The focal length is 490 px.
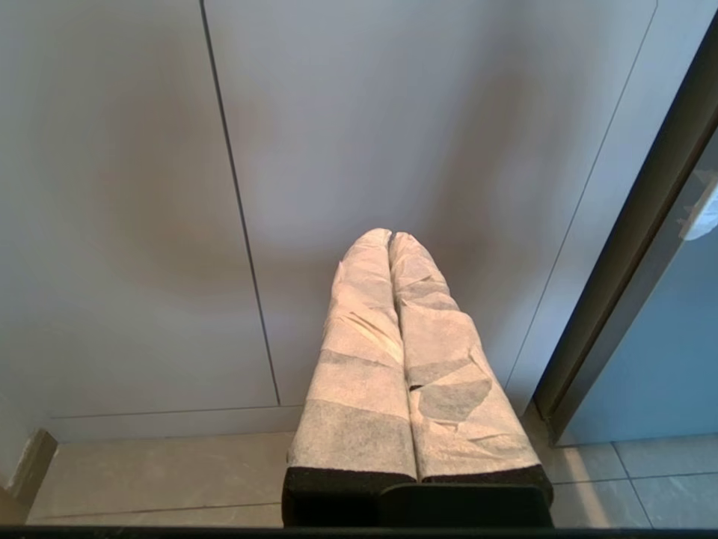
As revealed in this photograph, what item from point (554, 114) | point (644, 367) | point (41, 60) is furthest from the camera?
point (644, 367)

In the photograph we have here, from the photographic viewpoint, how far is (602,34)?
0.514 metres

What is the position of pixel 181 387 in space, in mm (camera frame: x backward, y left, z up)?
(-874, 323, -212)

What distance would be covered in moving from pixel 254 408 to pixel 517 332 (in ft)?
1.693

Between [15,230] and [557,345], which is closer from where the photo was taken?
[15,230]

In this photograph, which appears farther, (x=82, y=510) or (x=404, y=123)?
(x=82, y=510)

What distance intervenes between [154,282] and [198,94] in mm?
296

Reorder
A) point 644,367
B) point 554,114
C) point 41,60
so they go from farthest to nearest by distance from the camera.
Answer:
point 644,367 > point 554,114 > point 41,60

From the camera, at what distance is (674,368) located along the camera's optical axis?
2.775 ft

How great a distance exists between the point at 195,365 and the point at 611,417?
78.6 centimetres

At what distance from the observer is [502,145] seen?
0.596 meters

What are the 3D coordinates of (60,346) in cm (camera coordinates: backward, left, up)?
(-75.5, 47.1, -12.2)

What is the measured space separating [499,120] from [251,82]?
0.920 feet

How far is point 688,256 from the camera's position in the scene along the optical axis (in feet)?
2.130

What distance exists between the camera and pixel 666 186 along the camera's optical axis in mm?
648

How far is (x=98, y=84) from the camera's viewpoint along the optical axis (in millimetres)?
489

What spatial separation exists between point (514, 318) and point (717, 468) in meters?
0.591

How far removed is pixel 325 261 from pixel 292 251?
0.163ft

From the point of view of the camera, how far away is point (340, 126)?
55.4 cm

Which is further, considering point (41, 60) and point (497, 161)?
point (497, 161)

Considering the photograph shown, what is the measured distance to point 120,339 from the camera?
0.760 metres

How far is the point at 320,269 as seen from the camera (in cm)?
70.9

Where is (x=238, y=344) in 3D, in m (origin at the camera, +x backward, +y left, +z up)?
(-0.808, 0.202, -0.124)
